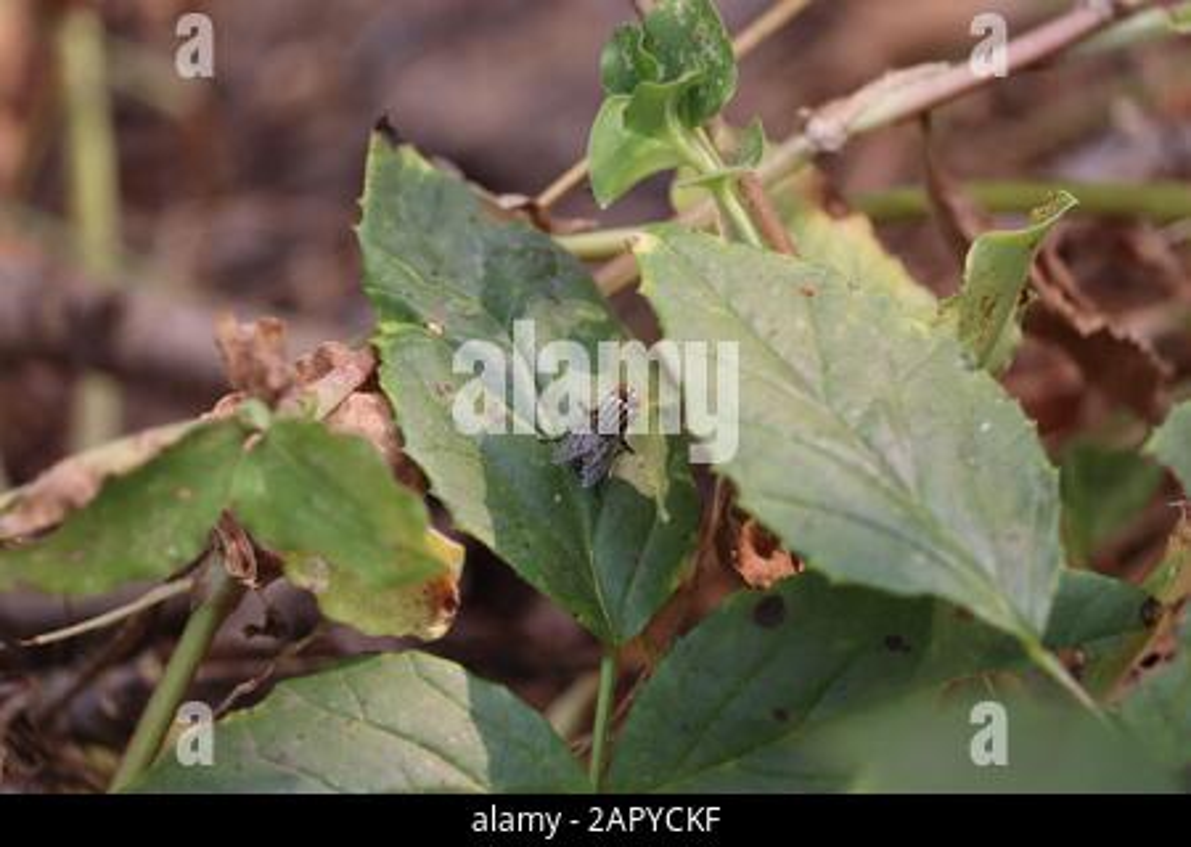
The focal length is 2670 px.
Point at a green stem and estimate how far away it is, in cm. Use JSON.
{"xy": [178, 676], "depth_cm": 22.9}
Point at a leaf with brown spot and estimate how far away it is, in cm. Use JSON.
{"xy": [816, 678], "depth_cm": 20.9}
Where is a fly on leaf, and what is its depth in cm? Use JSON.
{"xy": [599, 438], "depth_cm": 22.6}
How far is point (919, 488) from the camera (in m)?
0.20
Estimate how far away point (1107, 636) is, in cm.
21.3
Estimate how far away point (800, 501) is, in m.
0.20
